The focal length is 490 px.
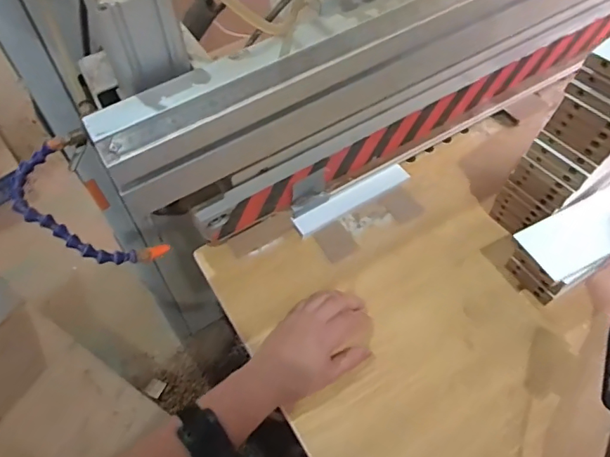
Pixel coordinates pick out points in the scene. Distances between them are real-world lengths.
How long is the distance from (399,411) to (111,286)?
4.503 ft

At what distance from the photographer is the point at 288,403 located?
1.685 feet

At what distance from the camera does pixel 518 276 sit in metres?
0.59

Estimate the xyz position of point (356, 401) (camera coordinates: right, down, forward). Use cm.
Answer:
(5.2, 17.9, 53.2)

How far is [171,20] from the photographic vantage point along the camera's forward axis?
40.5 cm

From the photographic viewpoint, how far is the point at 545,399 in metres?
0.53

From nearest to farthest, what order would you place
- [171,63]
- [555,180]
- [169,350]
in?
[171,63] < [555,180] < [169,350]

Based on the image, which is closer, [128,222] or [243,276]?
[243,276]

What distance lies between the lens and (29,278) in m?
1.64

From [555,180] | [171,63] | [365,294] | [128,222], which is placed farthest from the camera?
[128,222]

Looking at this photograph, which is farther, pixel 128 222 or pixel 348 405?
pixel 128 222

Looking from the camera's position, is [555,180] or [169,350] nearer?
[555,180]

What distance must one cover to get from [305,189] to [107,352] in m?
1.19

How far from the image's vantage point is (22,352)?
0.90 meters

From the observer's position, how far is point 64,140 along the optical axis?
0.50m

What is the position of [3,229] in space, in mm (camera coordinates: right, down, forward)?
(-1103, 3, 1708)

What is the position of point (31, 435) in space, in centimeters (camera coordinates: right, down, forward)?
(-48.0, 36.2, 84.2)

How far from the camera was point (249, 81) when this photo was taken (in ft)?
1.42

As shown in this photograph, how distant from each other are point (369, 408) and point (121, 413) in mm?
546

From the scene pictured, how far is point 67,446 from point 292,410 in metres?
0.55

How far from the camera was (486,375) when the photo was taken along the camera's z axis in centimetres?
53.9

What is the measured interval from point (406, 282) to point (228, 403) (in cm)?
24.9

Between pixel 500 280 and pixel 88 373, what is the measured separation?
72.6 cm
